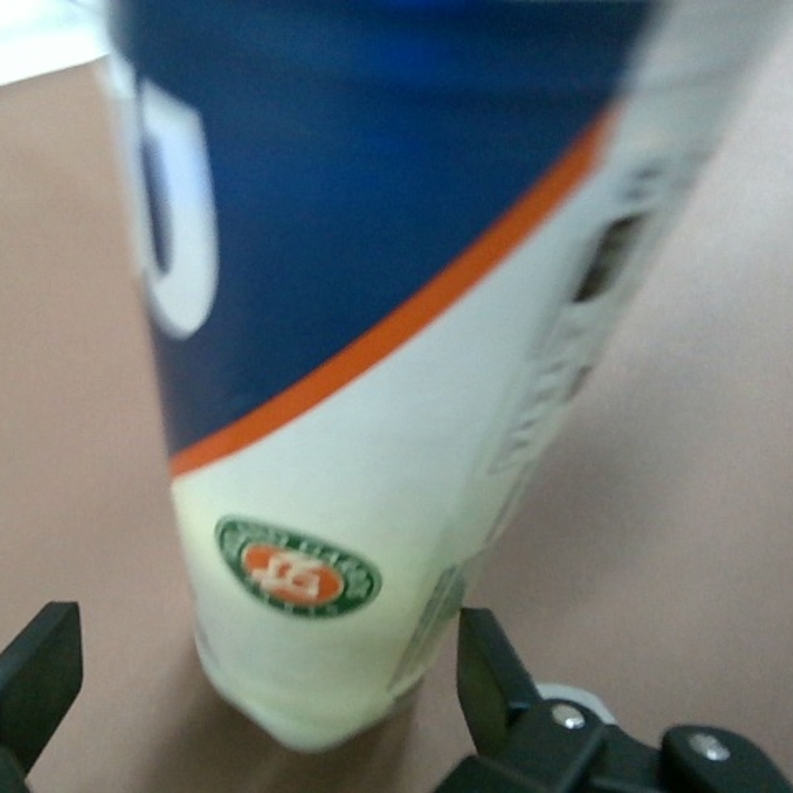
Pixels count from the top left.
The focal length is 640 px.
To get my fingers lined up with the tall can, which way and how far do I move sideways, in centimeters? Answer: Right 2.0 cm.
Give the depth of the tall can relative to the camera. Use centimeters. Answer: 6.8 cm.
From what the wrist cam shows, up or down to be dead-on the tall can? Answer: Up.
